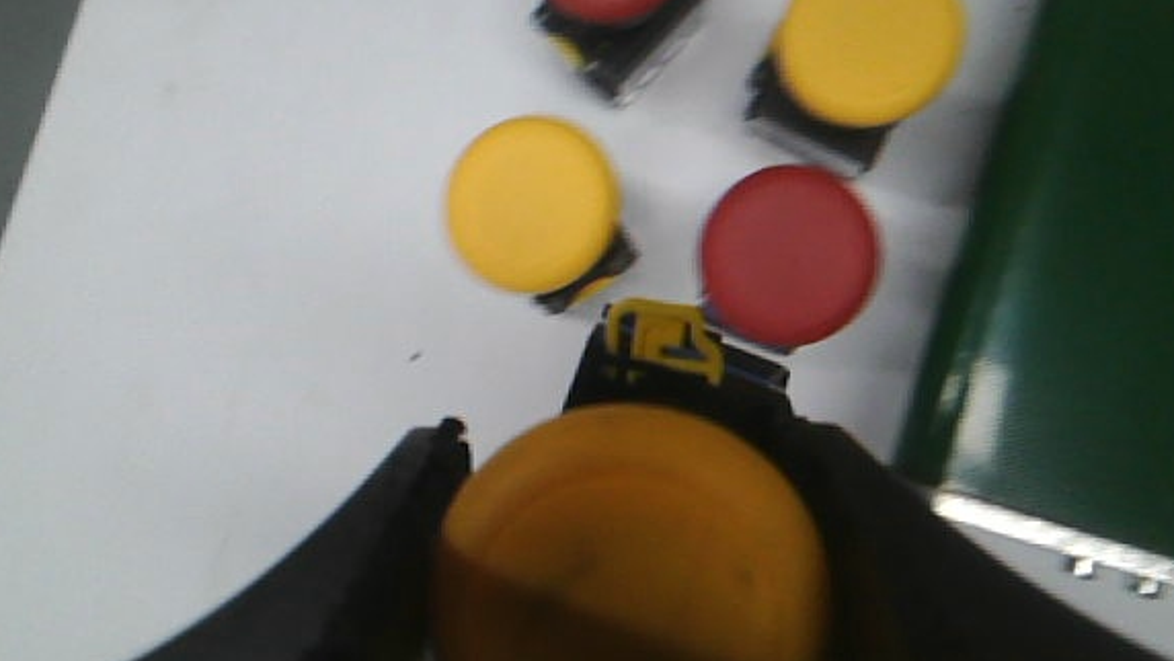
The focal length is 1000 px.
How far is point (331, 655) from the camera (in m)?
0.072
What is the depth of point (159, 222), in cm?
30.1
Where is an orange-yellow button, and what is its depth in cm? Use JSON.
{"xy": [629, 600], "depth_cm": 9.0}
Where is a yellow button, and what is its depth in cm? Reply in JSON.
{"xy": [534, 185], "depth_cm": 21.7}
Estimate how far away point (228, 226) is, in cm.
30.0
